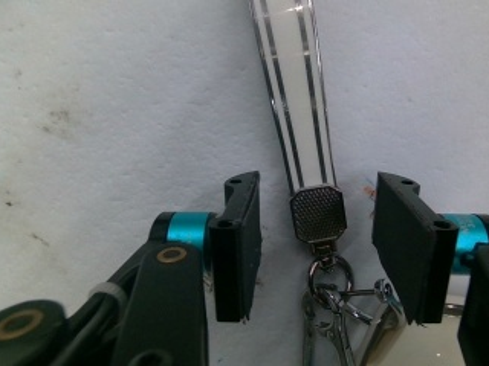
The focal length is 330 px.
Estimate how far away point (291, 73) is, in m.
0.097
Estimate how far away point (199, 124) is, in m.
0.109
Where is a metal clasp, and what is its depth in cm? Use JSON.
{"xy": [317, 214], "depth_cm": 10.3}
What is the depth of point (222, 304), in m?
0.072
